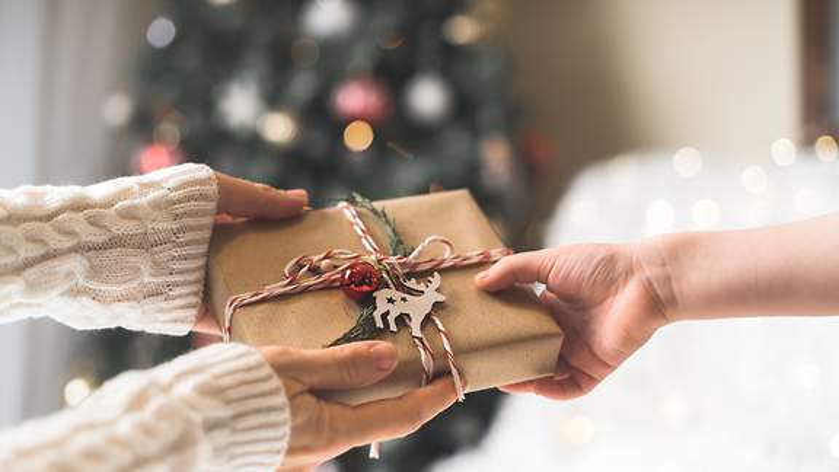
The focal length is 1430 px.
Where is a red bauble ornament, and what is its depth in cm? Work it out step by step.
Position in the image: (361, 101)
Opposite edges: (332, 98), (391, 105)
Size in the image = √((391 − 332)² + (105 − 98)²) = 59 px
Physical size ≈ 6.1 cm
Distance = focal length × physical size ÷ size in the image = 1430 × 6.1 ÷ 59 = 147.8 cm
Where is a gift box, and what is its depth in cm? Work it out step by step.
Position in the image: (329, 313)
Opposite edges: (210, 258), (560, 331)
Size in the image = √((560 − 210)² + (331 − 258)²) = 358 px
Physical size ≈ 21.5 cm
Distance = focal length × physical size ÷ size in the image = 1430 × 21.5 ÷ 358 = 85.9 cm
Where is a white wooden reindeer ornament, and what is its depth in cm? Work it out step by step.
Position in the image: (408, 303)
Opposite edges: (373, 316), (440, 293)
Size in the image = √((440 − 373)² + (316 − 293)²) = 71 px
Physical size ≈ 4.2 cm
Distance = focal length × physical size ÷ size in the image = 1430 × 4.2 ÷ 71 = 84.6 cm
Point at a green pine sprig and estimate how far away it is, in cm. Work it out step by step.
Position in the image: (369, 306)
Opposite edges: (360, 340), (382, 209)
Size in the image = √((382 − 360)² + (340 − 209)²) = 133 px
Physical size ≈ 7.8 cm
Distance = focal length × physical size ÷ size in the image = 1430 × 7.8 ÷ 133 = 83.9 cm
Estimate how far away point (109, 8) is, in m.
1.616
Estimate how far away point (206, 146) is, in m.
1.538
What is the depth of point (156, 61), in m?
1.554
